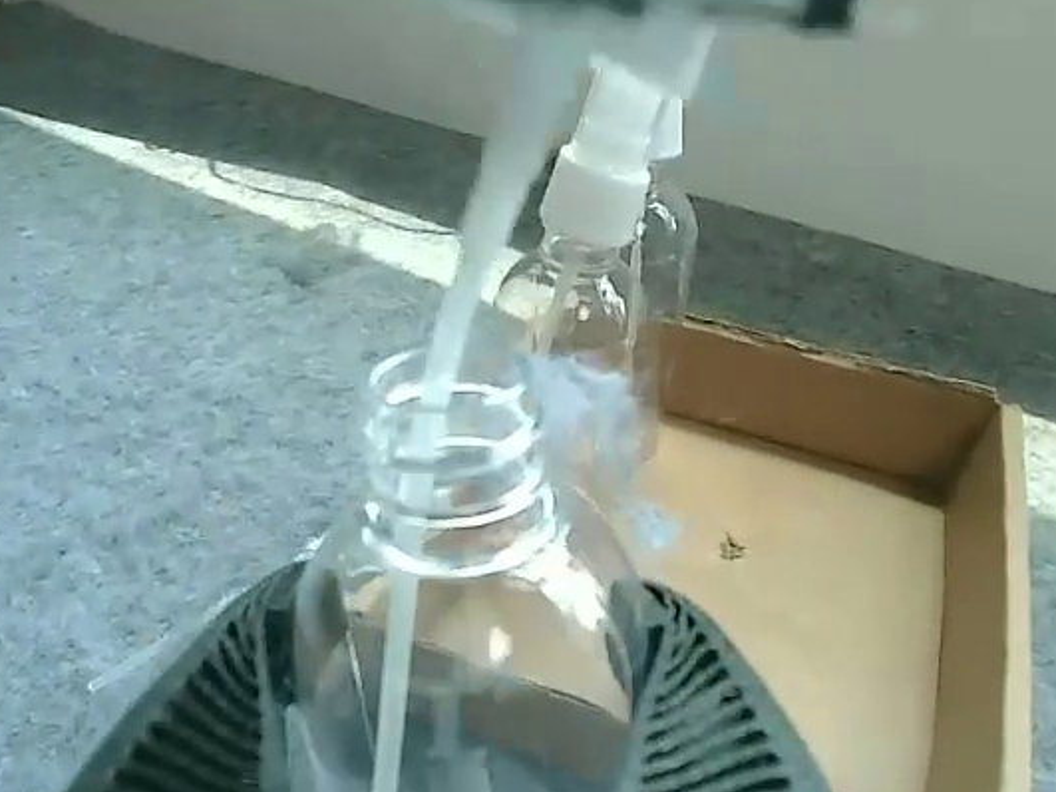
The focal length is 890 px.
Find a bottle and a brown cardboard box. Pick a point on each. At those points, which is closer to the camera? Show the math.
Bottle: at (528, 595), depth ≈ 10.4 cm
Brown cardboard box: at (846, 492), depth ≈ 30.1 cm
Depths: 10.4 < 30.1
Closer: bottle
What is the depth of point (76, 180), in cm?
45.7
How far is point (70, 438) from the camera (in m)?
0.31
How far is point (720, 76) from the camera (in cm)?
43.5
